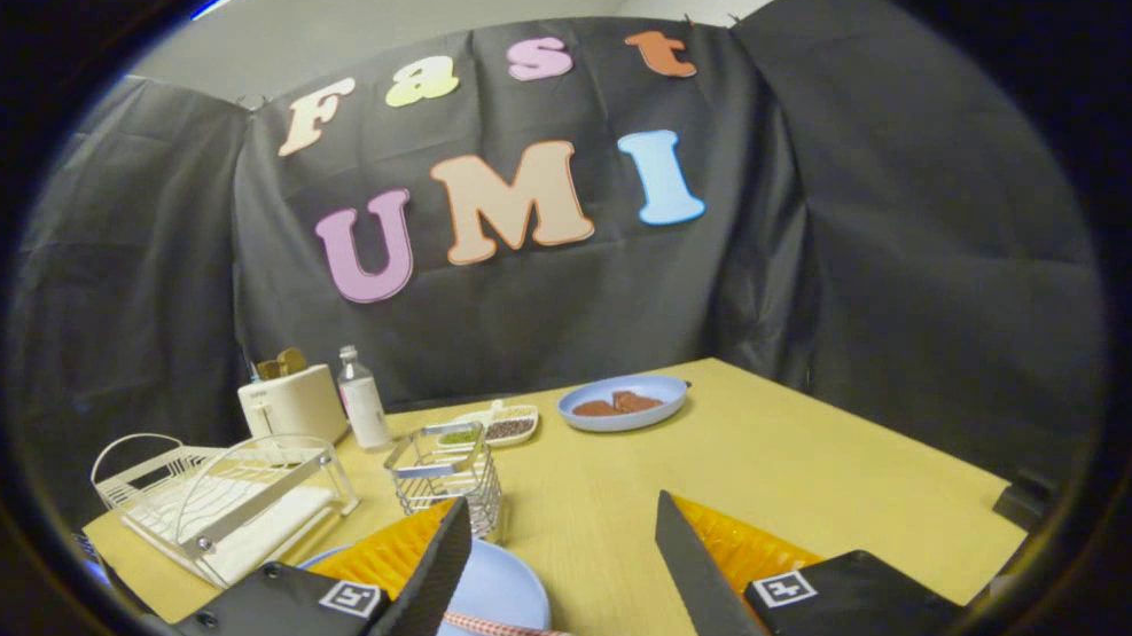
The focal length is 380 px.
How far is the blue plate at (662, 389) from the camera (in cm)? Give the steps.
True size: about 19.1 cm
Opposite edges: (560, 411), (684, 395)
Apparent size = sqrt((684 - 560)^2 + (411 - 395)^2) = 125 px
Distance from the camera = focal length * true size / apparent size = 380 * 19.1 / 125 = 58.1 cm
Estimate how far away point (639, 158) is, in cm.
78.0
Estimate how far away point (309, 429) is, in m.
0.517
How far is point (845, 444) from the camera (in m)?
0.322
